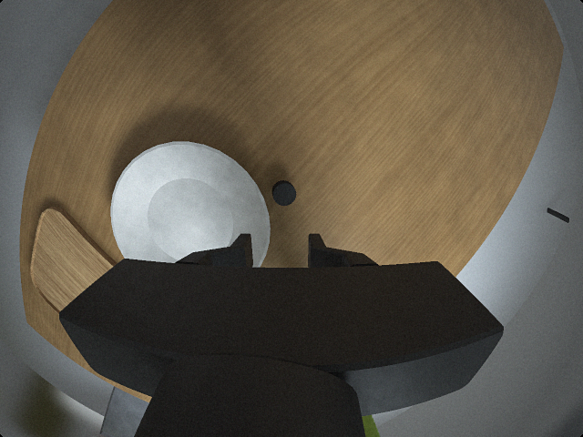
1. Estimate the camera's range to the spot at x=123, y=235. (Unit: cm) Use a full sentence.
The estimated depth of the spot at x=123, y=235 from the camera is 20.4cm.
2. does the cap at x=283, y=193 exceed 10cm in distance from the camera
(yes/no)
Yes.
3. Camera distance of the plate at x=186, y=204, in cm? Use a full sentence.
The estimated depth of the plate at x=186, y=204 from the camera is 22.1cm.
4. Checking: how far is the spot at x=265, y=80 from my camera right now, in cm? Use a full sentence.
Looking through the camera, the spot at x=265, y=80 is about 19.2cm away.
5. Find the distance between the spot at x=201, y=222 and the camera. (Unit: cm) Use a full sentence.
The range from the camera to the spot at x=201, y=222 is 23.1cm.
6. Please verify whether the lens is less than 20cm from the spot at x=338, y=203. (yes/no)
No.
